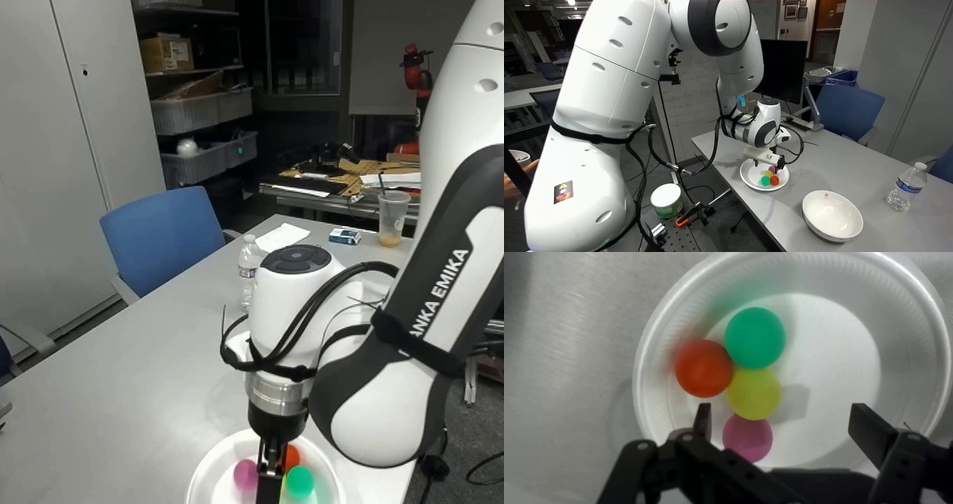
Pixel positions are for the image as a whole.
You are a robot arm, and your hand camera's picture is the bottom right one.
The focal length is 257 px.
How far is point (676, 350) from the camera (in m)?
0.17
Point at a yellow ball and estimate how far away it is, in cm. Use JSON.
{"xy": [754, 394], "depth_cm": 17.1}
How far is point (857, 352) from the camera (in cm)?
19.1
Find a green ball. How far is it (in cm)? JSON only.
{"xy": [755, 338], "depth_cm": 15.4}
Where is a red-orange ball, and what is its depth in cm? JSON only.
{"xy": [704, 368], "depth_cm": 15.9}
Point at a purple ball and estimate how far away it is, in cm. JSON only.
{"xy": [747, 437], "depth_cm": 18.7}
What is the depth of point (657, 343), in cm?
16.5
